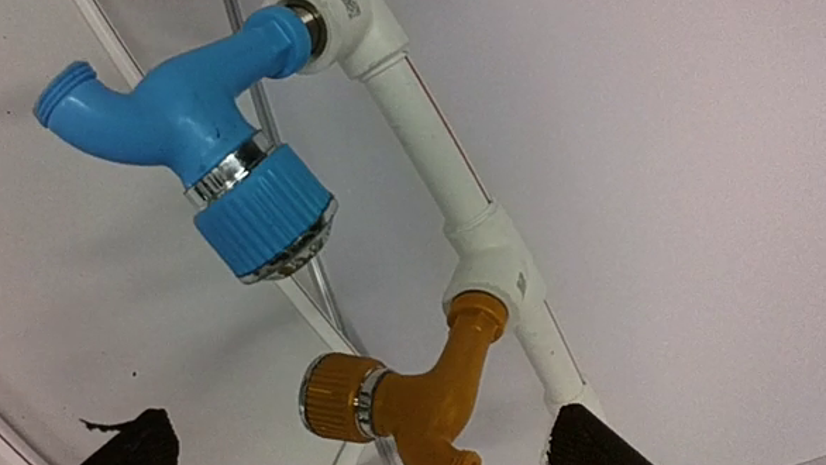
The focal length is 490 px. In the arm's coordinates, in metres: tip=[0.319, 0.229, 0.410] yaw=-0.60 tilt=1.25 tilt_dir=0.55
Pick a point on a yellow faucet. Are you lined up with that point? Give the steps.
Yellow faucet: at (424, 403)
Going straight down, the gripper lands at: (5, 418)
Offset right in the picture ≈ 0.076 m
Offset up in the picture ≈ 0.018 m
Picture right, in the arm's axes = (cos(yaw), sin(yaw)) = (cos(-0.60), sin(-0.60)) = (0.825, -0.565)
Picture up, in the arm's axes = (-sin(yaw), cos(yaw)) = (0.565, 0.825)
Move = offset right · picture right + offset up · picture up = 0.076 · (0.825, -0.565) + 0.018 · (0.565, 0.825) = (0.073, -0.028) m
Target = tip + move = (0.319, 0.229) + (0.073, -0.028) = (0.392, 0.201) m
Distance to move = √(0.073² + (-0.028)²) = 0.078 m
Lined up (within 0.02 m)? 0.078 ≥ 0.02, so no
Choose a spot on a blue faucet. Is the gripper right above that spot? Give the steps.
Blue faucet: at (199, 134)
Going straight down, the gripper lands at: (5, 418)
Offset right in the picture ≈ -0.036 m (measured parallel to the ground, though from here the point appears right of the landing spot)
Offset up in the picture ≈ 0.076 m
Picture right, in the arm's axes = (cos(yaw), sin(yaw)) = (cos(-0.60), sin(-0.60)) = (0.825, -0.565)
Picture up, in the arm's axes = (-sin(yaw), cos(yaw)) = (0.565, 0.825)
Move = offset right · picture right + offset up · picture up = -0.036 · (0.825, -0.565) + 0.076 · (0.565, 0.825) = (0.013, 0.083) m
Target = tip + move = (0.319, 0.229) + (0.013, 0.083) = (0.332, 0.312) m
Distance to move = √(0.013² + 0.083²) = 0.084 m
Lined up (within 0.02 m)? 0.084 ≥ 0.02, so no
